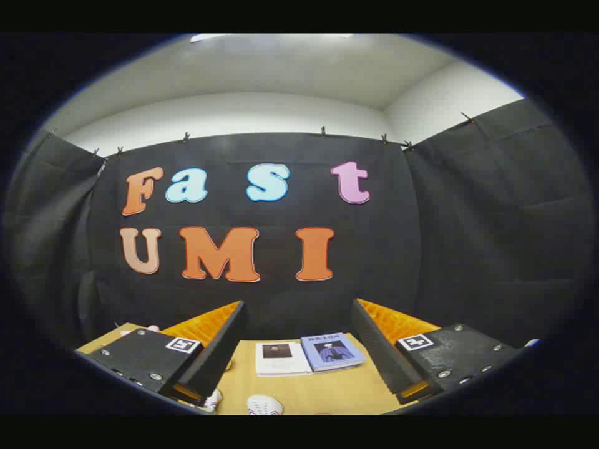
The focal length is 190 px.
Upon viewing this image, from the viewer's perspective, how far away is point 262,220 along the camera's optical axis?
721 millimetres

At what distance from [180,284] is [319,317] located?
612 mm

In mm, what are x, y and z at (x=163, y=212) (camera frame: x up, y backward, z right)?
(50, -663, -589)

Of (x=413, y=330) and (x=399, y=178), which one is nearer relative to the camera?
(x=413, y=330)

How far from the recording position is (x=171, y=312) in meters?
0.65

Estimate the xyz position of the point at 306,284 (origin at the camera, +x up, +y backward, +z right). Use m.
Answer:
(-0.237, -0.730, 0.026)

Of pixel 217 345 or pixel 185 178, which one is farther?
pixel 185 178

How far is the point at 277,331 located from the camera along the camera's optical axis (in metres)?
0.71

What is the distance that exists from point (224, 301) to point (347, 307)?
0.52 meters

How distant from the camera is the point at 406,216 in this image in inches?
31.76

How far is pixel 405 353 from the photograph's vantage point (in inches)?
2.55

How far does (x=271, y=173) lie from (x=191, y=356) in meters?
0.73

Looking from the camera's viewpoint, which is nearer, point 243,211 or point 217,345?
point 217,345

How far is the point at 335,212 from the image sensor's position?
757 mm

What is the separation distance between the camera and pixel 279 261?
72.0 cm

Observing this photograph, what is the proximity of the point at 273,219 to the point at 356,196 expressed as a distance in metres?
0.36

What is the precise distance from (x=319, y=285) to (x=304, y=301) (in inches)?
3.51

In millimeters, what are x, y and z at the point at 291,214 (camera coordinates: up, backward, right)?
(37, -735, -30)

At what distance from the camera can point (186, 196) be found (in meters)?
0.68

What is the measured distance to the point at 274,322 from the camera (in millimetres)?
707

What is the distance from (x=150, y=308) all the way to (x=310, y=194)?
3.042 feet
